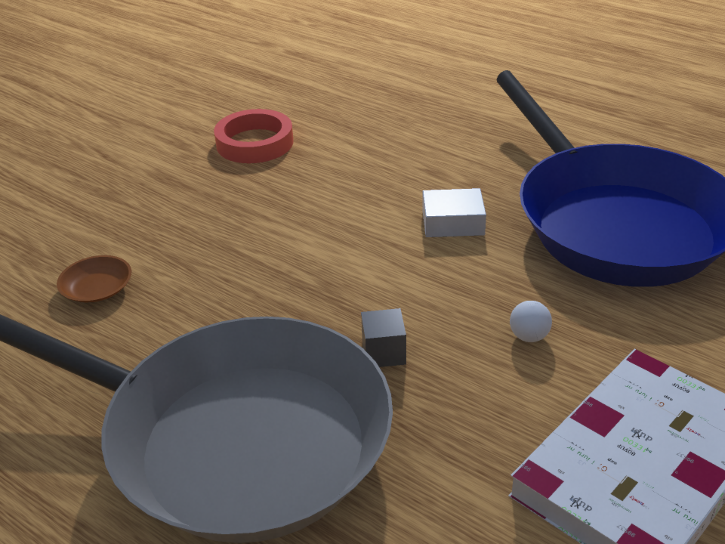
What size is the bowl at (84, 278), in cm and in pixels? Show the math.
Real size ≈ 7.4 cm
Edges: (58, 278), (129, 278)
Size in the image = 129 - 58 = 71 px
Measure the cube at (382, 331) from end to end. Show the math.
Real size ≈ 5.3 cm
Edges: (381, 310), (386, 365)
Size in the image = √((386 - 381)² + (365 - 310)²) = 55 px
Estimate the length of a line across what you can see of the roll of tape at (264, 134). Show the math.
Real size ≈ 10.0 cm
Edges: (215, 141), (292, 131)
Size in the image = √((292 - 215)² + (141 - 131)²) = 78 px
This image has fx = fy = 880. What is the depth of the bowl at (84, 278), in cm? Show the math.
Distance = focal length · real size / size in the image = 880 · 7.4 / 71 = 91.7 cm
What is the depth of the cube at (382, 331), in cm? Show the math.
Distance = focal length · real size / size in the image = 880 · 5.3 / 55 = 84.8 cm
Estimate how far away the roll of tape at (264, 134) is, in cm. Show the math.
Distance = focal length · real size / size in the image = 880 · 10.0 / 78 = 112.8 cm
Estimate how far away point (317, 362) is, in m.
0.818
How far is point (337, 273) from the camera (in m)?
0.948
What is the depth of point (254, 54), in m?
1.398
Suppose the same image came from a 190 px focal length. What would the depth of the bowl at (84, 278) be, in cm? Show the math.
Distance = focal length · real size / size in the image = 190 · 7.4 / 71 = 19.8 cm
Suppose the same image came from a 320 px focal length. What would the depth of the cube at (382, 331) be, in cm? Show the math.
Distance = focal length · real size / size in the image = 320 · 5.3 / 55 = 30.8 cm
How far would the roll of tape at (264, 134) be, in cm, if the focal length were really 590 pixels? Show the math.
Distance = focal length · real size / size in the image = 590 · 10.0 / 78 = 75.6 cm
